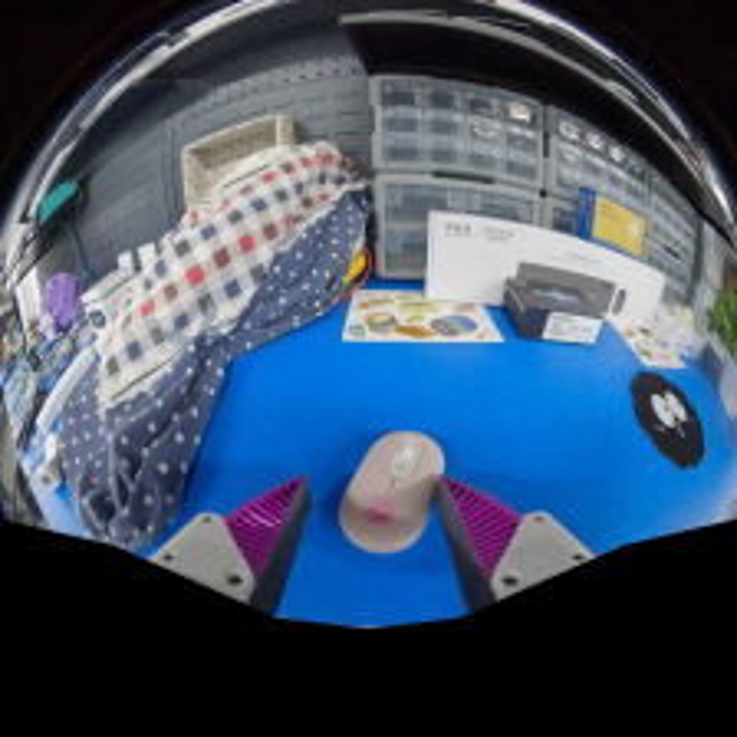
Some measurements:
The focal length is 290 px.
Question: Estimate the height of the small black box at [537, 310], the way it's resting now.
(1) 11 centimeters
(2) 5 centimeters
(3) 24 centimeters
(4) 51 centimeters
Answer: (2)

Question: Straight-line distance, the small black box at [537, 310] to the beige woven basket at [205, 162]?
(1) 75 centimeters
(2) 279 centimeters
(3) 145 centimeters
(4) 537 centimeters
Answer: (1)

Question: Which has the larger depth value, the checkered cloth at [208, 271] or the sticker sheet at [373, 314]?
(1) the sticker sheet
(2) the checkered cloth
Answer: (1)

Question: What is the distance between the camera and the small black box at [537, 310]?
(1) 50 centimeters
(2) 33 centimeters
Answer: (2)

